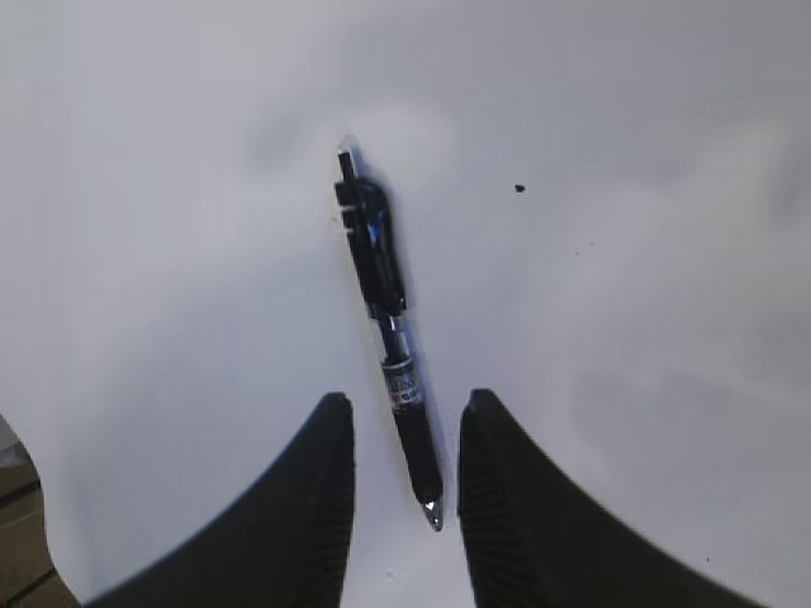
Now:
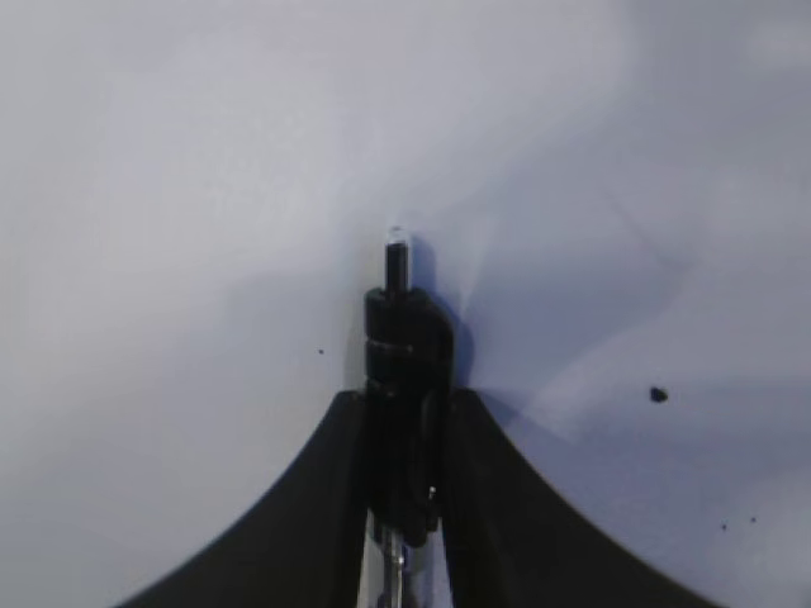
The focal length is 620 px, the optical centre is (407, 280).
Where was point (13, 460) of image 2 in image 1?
[162, 343]
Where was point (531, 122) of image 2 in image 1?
[394, 70]
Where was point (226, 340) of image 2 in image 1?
[266, 235]
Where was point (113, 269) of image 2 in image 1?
[194, 212]
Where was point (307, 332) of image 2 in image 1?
[309, 218]
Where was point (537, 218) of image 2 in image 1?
[412, 120]
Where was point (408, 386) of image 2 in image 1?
[368, 227]
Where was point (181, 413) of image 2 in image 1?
[252, 285]
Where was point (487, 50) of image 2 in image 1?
[361, 38]
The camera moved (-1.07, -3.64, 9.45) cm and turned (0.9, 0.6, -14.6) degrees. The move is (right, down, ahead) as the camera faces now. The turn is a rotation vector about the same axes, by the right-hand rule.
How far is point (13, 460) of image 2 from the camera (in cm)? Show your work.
Same point in image 1: (162, 343)
Lens distortion: small
With the camera's turn undone = (162, 343) rotated by (-0.9, -0.6, 14.6) degrees = (145, 288)
Disparity in y = 288 - 460 = -172 px
Pixels from centre = 288 - 280 = 8 px
Depth = (focal length * move down - pixels from centre * move ahead) / disparity = (620 * (-3.64) - 8 * 9.45) / (-172) = (-2256.8 - 75.6) / (-172) = -2332.4 / (-172) = 13.6 cm
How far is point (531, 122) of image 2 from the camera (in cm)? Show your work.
Same point in image 1: (394, 70)
Lens distortion: small
With the camera's turn undone = (394, 70) rotated by (-0.9, -0.6, 14.6) degrees = (440, 83)
Disparity in x = 440 - 531 = -91 px
Pixels from centre = 440 - 407 = 33 px
Depth = (focal length * move right - pixels from centre * move ahead) / disparity = (620 * (-1.07) - 33 * 9.45) / (-91) = (-663.4 - 311.85) / (-91) = -975.25 / (-91) = 10.7 cm
